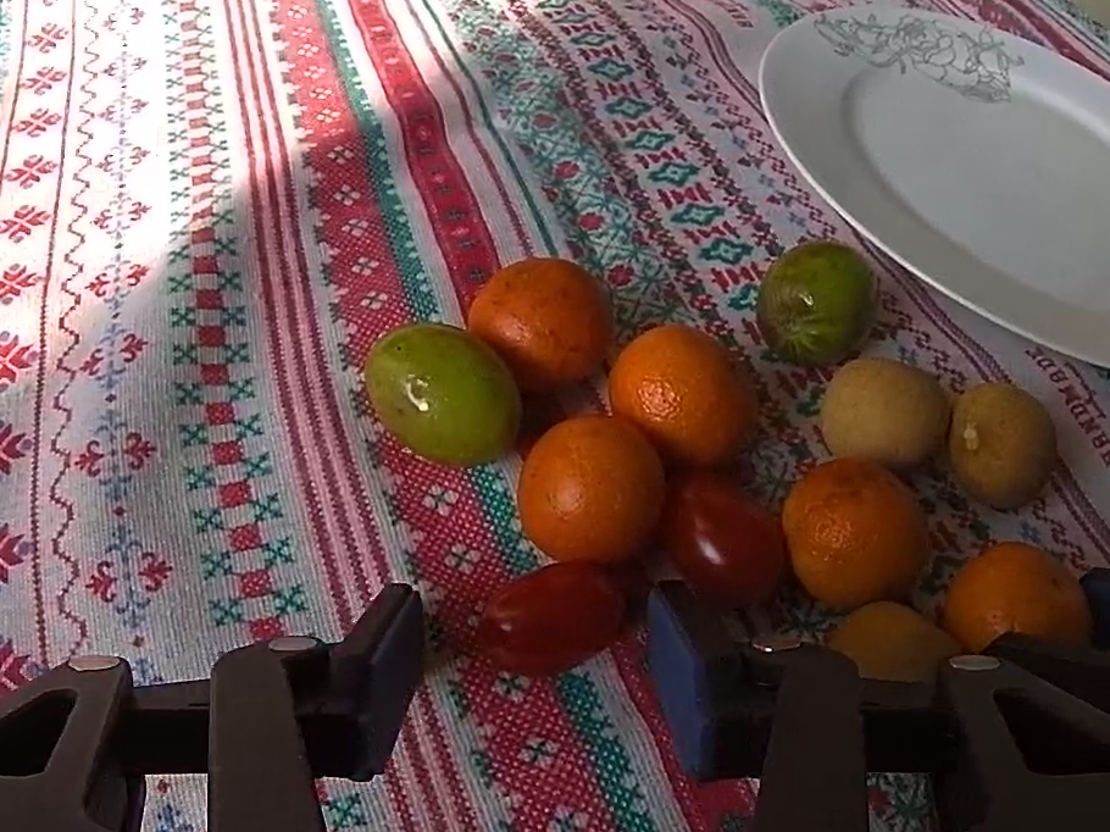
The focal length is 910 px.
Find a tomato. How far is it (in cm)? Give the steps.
Position in the image: (564, 614)
Endpoints: (480, 652), (620, 588)
Size in pixels = sqrt((620 - 480)**2 + (652 - 588)**2) = 154 px
True size ~ 2.8 cm
Depth = focal length * true size / size in pixels = 910 * 2.8 / 154 = 16.5 cm
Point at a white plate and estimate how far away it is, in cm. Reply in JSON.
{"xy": [983, 157], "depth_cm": 28.3}
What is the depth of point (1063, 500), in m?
0.196
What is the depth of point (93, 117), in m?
0.269
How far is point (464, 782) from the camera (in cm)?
14.8
